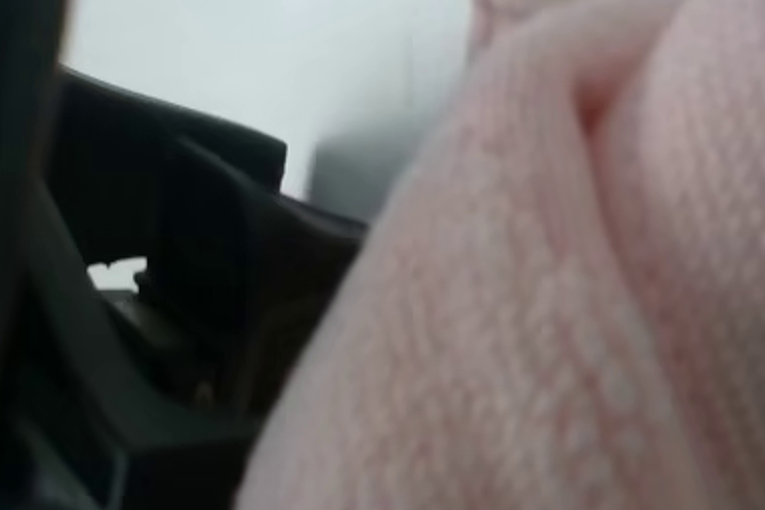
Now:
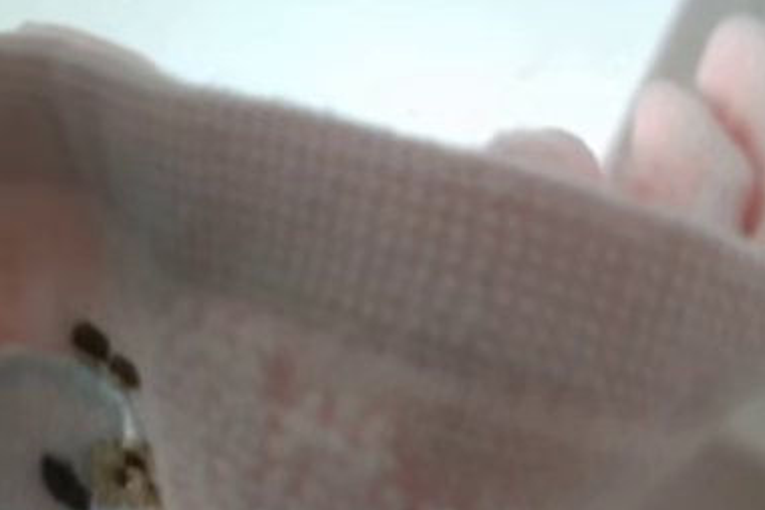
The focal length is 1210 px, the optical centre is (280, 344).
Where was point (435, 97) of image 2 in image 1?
out of view
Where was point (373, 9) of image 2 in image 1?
out of view
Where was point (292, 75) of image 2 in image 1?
out of view
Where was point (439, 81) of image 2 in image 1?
out of view
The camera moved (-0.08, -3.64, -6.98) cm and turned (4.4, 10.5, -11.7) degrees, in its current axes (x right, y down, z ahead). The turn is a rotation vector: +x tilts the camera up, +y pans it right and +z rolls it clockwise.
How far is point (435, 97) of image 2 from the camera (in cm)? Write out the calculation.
Same point in image 1: out of view, so can't triangulate
Depth: about 26.5 cm
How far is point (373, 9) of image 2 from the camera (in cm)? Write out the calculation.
Same point in image 1: out of view, so can't triangulate
Depth: about 28.4 cm
